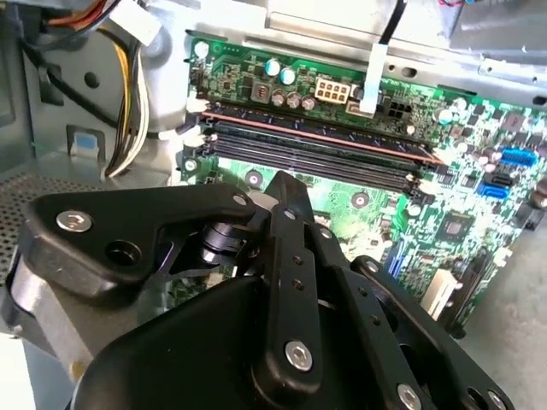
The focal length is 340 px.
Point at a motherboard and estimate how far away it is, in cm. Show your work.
Position in the image: (428, 184)
Opposite edges: (184, 149), (533, 228)
Span in pixels = √((533 − 184)² + (228 − 149)²) = 358 px
Real span ≈ 23.9 cm
Distance from the camera = focal length × real span ÷ span in pixels = 340 × 23.9 ÷ 358 = 22.7 cm
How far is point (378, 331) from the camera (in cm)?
7.8
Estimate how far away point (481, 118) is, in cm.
20.8
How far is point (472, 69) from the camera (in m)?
0.207
